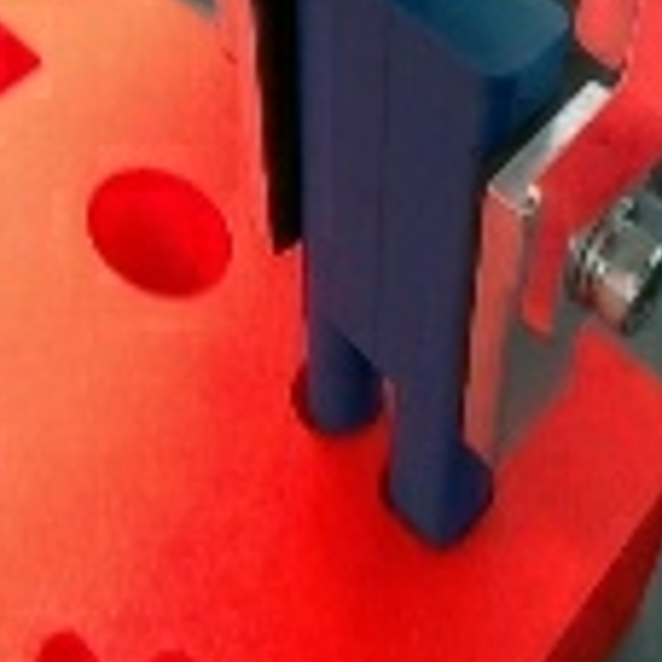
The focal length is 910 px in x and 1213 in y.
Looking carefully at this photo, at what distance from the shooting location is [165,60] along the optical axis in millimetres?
238

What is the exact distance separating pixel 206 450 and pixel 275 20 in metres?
0.06

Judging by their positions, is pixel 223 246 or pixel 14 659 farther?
pixel 223 246

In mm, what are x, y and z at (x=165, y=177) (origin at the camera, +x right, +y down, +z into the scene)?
(-38, -26, 215)

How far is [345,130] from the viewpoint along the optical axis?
0.442 ft

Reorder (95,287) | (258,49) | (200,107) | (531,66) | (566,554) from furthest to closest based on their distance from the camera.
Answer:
(200,107)
(95,287)
(566,554)
(258,49)
(531,66)

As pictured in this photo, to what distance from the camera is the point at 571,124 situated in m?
0.11

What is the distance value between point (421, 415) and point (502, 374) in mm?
23

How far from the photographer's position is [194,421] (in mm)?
175

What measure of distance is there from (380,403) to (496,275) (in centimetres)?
5.8

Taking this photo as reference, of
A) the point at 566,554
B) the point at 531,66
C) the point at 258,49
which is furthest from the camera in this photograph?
the point at 566,554

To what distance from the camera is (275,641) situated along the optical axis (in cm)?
14.9

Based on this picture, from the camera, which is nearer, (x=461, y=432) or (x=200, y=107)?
(x=461, y=432)

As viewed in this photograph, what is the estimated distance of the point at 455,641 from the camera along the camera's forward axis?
0.15 m

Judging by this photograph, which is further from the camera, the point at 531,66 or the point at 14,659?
the point at 14,659

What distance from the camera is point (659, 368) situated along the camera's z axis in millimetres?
251

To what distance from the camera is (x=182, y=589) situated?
0.15 meters

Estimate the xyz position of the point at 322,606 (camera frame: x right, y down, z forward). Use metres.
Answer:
(-0.001, 0.035, 0.152)

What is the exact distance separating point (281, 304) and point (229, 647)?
0.203ft

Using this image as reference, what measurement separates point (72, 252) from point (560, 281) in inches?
4.76

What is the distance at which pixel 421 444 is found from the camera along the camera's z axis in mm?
150

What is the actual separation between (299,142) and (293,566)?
2.12 inches

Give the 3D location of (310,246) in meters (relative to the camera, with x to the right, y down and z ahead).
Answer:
(-0.003, -0.010, 0.153)
